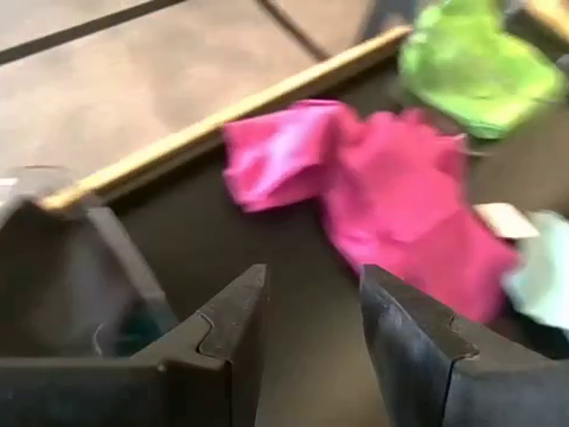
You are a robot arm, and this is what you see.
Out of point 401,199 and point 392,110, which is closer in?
point 401,199
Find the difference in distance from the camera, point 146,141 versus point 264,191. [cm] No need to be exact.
107 centimeters
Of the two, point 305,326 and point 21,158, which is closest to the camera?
point 305,326
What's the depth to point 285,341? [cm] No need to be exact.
33 centimeters
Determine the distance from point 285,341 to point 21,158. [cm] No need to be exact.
138 centimeters
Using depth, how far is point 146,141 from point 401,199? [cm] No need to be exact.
125 centimeters
